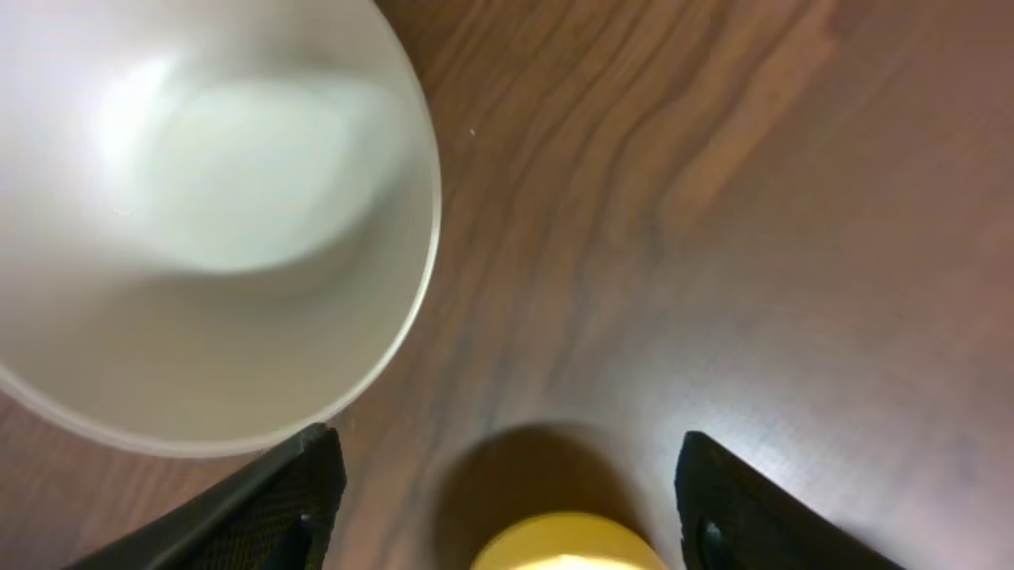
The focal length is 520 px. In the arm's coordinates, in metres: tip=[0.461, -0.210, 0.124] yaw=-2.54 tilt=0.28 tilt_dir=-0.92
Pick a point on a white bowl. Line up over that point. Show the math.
White bowl: at (195, 338)
Going straight down, the gripper lands at: (508, 320)
Offset right in the image ~ -0.128 m
Offset up in the image ~ -0.005 m
Image right, in the arm's axes = (cos(yaw), sin(yaw)) = (cos(-2.54), sin(-2.54)) = (-0.824, -0.566)
Image up, in the arm's axes = (-sin(yaw), cos(yaw)) = (0.566, -0.824)
Move = offset right * image right + offset up * image up = -0.128 * (-0.824, -0.566) + (-0.005) * (0.566, -0.824) = (0.103, 0.077) m
New position = tip + move = (0.461, -0.210) + (0.103, 0.077) = (0.564, -0.133) m
Distance to move = sqrt(0.103**2 + 0.077**2) = 0.129 m
Already lined up (within 0.02 m)? 0.129 >= 0.02, so no
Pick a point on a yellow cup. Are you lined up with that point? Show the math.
Yellow cup: at (561, 540)
Going straight down, the gripper lands at: (508, 320)
Offset right in the image ~ 0.023 m
Offset up in the image ~ -0.086 m
Image right, in the arm's axes = (cos(yaw), sin(yaw)) = (cos(-2.54), sin(-2.54)) = (-0.824, -0.566)
Image up, in the arm's axes = (-sin(yaw), cos(yaw)) = (0.566, -0.824)
Move = offset right * image right + offset up * image up = 0.023 * (-0.824, -0.566) + (-0.086) * (0.566, -0.824) = (-0.068, 0.058) m
New position = tip + move = (0.461, -0.210) + (-0.068, 0.058) = (0.393, -0.152) m
Distance to move = sqrt((-0.068)**2 + 0.058**2) = 0.089 m
Lined up (within 0.02 m)? 0.089 >= 0.02, so no
